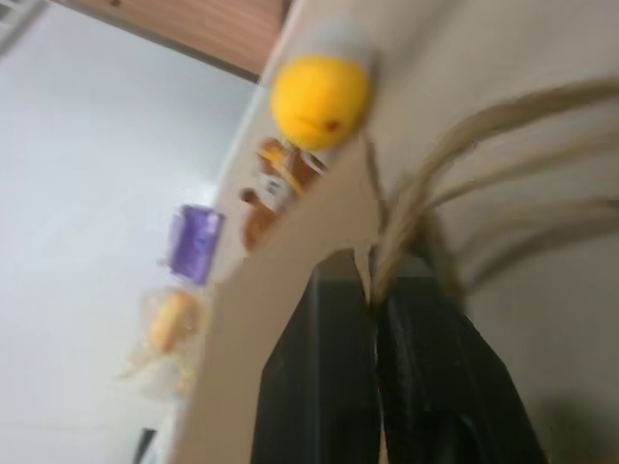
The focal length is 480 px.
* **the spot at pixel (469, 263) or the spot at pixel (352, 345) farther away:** spot at pixel (469, 263)
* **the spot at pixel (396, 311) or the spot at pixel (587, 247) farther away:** spot at pixel (587, 247)
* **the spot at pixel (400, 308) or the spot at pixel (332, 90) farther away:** spot at pixel (332, 90)
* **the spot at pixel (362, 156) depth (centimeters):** 21.1
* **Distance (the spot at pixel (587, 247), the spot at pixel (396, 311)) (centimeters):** 6.9
